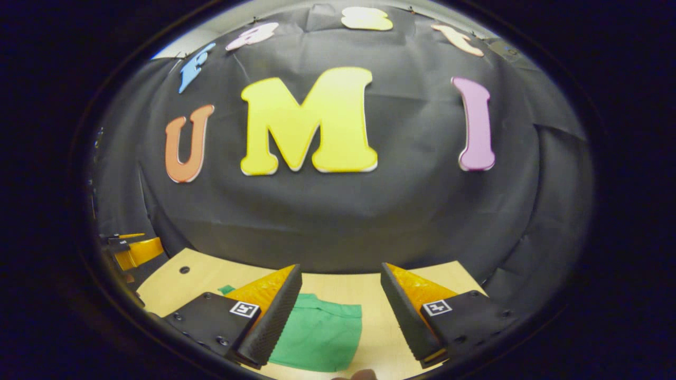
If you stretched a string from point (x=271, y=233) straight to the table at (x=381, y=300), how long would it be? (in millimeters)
367 mm

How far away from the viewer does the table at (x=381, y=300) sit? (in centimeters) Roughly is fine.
35 cm

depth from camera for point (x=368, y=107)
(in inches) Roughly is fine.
13 in

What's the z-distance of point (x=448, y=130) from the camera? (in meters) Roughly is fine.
0.32 m

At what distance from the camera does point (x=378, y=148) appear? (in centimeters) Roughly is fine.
36 cm

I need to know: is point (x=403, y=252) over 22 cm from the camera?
yes

